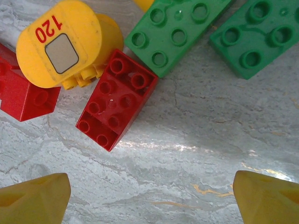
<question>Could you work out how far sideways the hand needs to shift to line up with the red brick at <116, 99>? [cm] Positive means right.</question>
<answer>-2.3</answer>
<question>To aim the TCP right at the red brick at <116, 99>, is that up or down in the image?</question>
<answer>up</answer>
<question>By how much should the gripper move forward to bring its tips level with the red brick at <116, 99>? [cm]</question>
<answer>4.1</answer>
